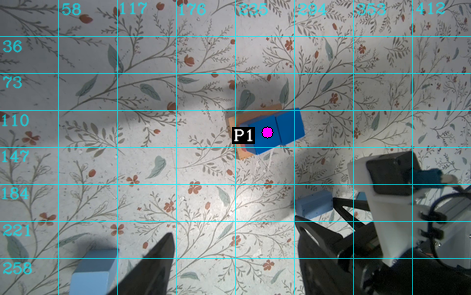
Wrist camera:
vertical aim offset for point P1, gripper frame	Up 1.0in
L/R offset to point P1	Right 1.3in
